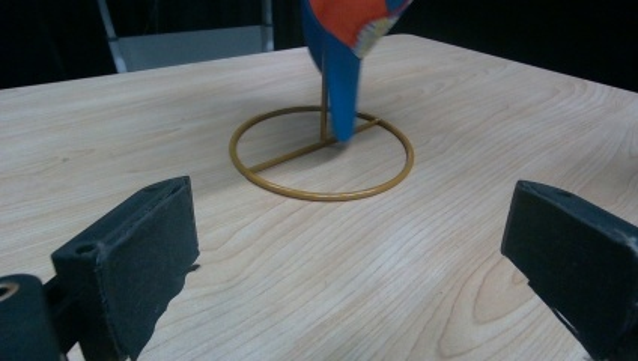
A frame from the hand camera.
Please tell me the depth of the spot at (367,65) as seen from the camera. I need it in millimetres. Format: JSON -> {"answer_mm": 510}
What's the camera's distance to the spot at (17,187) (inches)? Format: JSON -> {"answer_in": 8.9}
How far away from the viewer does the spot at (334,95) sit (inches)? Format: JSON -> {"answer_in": 9.6}
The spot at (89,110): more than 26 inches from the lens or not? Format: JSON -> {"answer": false}
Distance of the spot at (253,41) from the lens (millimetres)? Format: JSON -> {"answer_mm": 1785}
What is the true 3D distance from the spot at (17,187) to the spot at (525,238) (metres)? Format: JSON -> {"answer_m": 0.301}
